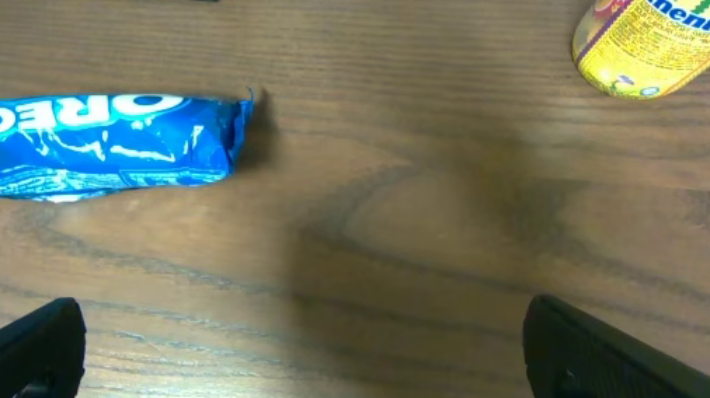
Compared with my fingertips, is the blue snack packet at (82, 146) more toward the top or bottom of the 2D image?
top
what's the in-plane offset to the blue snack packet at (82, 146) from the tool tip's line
8.7 cm left; 0.3 cm up
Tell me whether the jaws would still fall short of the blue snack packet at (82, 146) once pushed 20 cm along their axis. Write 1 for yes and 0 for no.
0
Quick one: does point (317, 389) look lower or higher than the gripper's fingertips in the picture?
lower
